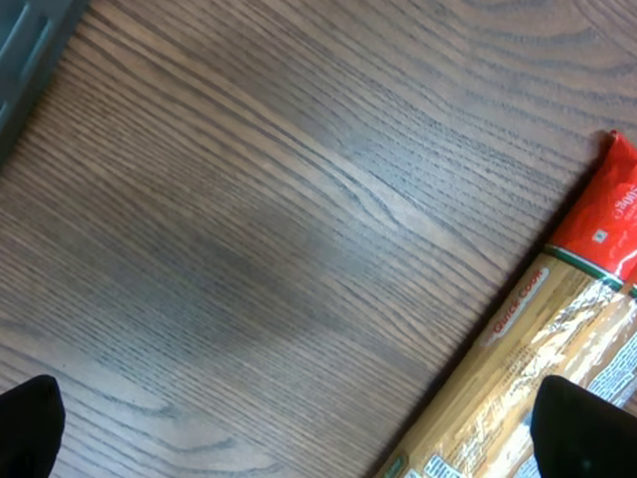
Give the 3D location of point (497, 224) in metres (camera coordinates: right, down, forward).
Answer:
(0.095, -0.008, 0.244)

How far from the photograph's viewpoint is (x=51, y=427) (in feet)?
0.28

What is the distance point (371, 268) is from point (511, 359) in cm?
8.3

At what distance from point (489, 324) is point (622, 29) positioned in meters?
0.17

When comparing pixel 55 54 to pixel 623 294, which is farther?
pixel 623 294

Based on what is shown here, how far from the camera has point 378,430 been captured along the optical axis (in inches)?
9.97

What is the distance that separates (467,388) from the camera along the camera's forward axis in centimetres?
23.5

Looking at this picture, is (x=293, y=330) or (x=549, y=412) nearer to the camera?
(x=549, y=412)

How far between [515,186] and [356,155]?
87 millimetres

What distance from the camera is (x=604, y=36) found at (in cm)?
23.7

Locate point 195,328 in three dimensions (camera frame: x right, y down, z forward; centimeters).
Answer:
(-6.6, 4.8, 23.3)

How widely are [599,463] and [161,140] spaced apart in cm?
20.8

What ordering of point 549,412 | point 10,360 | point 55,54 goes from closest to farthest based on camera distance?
point 549,412, point 55,54, point 10,360

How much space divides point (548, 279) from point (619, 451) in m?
0.18

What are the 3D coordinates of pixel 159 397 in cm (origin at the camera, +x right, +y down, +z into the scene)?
(-8.6, 8.6, 23.6)

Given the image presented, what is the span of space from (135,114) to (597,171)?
0.797 ft

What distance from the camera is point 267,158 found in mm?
226

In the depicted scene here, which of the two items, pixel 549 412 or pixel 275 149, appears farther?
pixel 275 149

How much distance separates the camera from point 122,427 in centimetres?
23.6

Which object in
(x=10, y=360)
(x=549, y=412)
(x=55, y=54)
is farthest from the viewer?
(x=10, y=360)

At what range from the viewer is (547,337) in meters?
0.23

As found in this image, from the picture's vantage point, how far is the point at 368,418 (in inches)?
9.90

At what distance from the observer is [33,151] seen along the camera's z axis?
0.21 m
